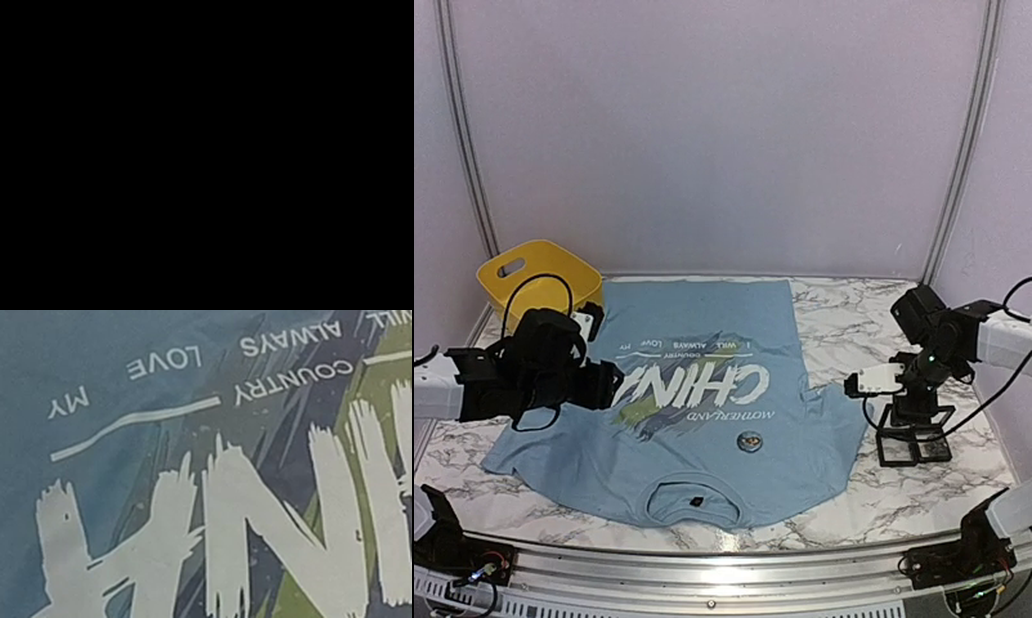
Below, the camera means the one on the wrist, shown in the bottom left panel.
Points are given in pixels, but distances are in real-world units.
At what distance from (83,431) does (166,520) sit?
6.6 cm

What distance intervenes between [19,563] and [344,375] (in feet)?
0.66

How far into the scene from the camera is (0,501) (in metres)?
0.25

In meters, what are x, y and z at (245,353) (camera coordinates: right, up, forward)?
(0.022, 0.063, 0.303)

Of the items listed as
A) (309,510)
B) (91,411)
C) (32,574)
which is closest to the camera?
(32,574)

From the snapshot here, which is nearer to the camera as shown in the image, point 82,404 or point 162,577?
point 162,577

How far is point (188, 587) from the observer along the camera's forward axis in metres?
0.23

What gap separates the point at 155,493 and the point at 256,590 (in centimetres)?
6.7

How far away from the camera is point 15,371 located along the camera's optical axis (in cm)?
29.3

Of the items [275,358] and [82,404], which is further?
[275,358]

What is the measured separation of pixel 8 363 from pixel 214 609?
0.18m

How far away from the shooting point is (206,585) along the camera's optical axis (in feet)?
0.77

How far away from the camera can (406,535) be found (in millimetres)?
248

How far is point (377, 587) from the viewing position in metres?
0.23

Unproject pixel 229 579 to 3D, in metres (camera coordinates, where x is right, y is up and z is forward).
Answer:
(0.011, -0.051, 0.235)

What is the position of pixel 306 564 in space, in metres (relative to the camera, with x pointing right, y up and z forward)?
(0.046, -0.046, 0.240)

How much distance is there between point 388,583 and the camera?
0.23 metres

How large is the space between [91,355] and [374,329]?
6.80 inches

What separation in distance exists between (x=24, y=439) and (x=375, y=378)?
0.20 meters

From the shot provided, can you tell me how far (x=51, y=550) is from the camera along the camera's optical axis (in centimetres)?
23.9

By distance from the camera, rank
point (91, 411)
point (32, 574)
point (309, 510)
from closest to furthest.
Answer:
1. point (32, 574)
2. point (309, 510)
3. point (91, 411)

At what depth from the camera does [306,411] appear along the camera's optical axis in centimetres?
28.3

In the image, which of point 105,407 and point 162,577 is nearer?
point 162,577
